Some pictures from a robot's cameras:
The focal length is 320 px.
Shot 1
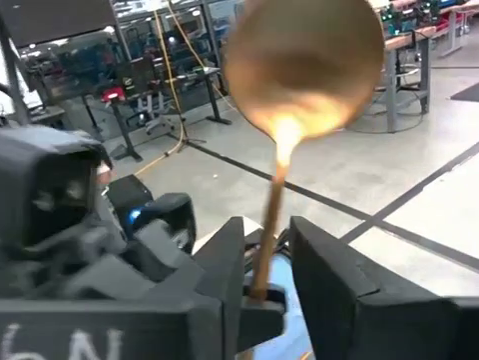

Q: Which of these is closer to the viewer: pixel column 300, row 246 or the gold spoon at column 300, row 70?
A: Pixel column 300, row 246 is nearer the lens.
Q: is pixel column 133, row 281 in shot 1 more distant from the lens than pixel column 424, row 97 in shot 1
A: No
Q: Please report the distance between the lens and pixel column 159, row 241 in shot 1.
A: Roughly 16.7 cm from the viewpoint.
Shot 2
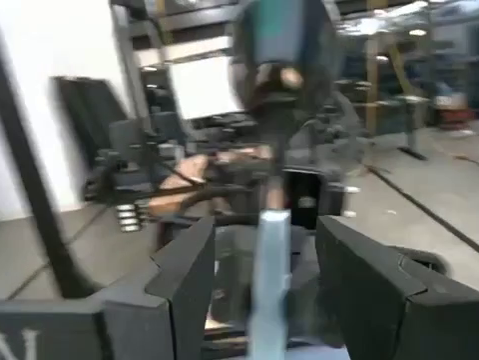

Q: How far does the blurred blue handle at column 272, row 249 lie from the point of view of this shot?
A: I'd estimate 13.1 cm.
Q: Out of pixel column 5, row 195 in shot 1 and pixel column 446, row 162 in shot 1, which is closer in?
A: Pixel column 5, row 195 in shot 1, I think.
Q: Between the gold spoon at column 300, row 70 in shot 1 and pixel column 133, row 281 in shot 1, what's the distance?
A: It comes to 11.7 cm.
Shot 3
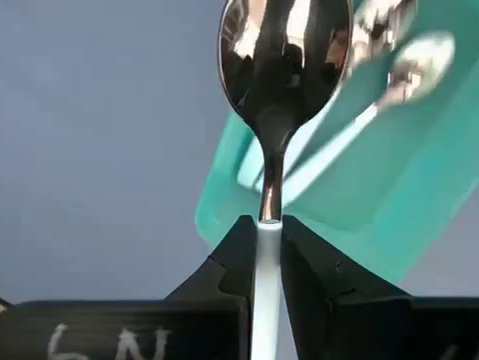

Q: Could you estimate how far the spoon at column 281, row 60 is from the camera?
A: About 9.5 cm.
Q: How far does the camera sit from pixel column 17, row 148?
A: That's 32.0 cm.
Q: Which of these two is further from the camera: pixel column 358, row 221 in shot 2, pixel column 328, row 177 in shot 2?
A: Looks like pixel column 358, row 221 in shot 2.
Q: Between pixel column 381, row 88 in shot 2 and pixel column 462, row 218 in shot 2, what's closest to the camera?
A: That's pixel column 462, row 218 in shot 2.
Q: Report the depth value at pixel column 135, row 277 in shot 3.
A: Around 35.2 cm.
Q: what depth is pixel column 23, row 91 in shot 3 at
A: Roughly 28.8 cm.
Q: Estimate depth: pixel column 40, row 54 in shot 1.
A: Pixel column 40, row 54 in shot 1 sits about 406.3 cm away.
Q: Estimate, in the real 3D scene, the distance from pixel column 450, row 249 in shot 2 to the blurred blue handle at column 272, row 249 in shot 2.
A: approx 268.5 cm
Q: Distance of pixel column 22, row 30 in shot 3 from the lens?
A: About 26.2 cm from the camera.
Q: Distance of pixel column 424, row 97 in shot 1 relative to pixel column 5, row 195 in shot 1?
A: Looks like 382.3 cm.
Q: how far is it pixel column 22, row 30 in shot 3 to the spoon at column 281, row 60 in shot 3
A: About 26.7 cm, straight-line.
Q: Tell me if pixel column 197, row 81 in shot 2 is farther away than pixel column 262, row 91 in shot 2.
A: Yes
